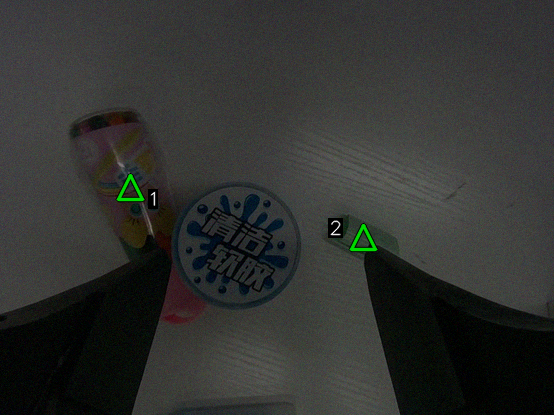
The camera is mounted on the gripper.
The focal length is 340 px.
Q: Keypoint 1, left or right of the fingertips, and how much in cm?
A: 7.7 centimeters to the left
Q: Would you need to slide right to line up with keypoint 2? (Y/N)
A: Y
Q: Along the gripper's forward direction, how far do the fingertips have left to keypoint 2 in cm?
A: 4.7 centimeters
